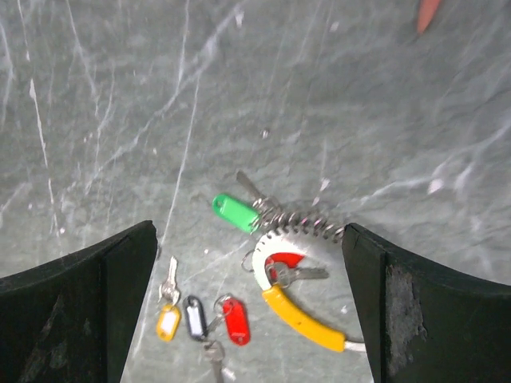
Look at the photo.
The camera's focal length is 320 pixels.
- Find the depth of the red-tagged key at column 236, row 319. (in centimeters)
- 29.9 cm
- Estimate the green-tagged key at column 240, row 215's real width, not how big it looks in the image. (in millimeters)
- 22 mm
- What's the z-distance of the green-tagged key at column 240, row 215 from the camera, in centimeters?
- 27.6 cm
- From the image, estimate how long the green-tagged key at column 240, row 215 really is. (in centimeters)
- 4.3 cm
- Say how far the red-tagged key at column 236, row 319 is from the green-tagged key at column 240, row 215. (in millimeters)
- 104 mm
